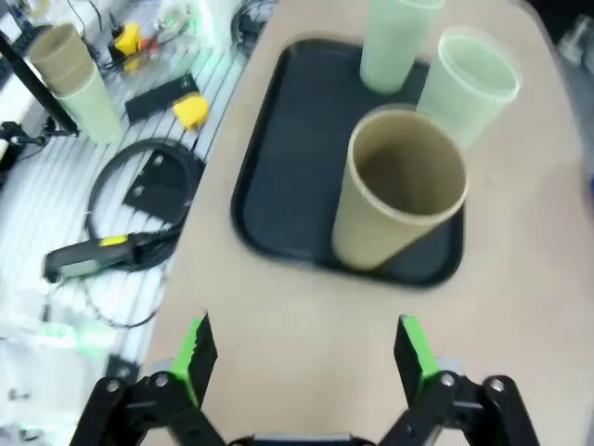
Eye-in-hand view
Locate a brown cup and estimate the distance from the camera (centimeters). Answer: [400, 200], 31.1 cm
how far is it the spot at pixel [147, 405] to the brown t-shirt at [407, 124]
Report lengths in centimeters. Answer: not in view
